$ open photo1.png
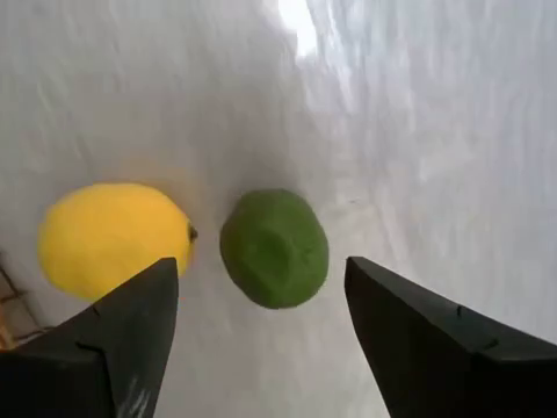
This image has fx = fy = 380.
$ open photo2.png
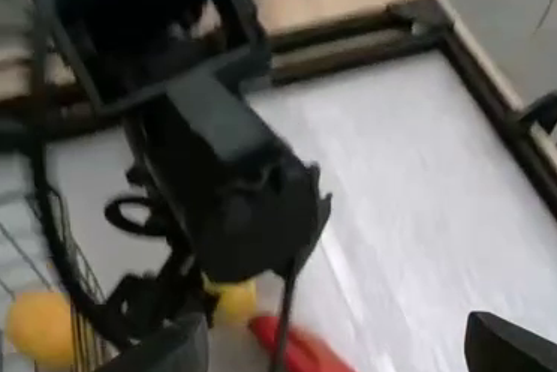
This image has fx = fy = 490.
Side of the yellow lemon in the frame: left.
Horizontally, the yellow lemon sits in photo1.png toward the left.
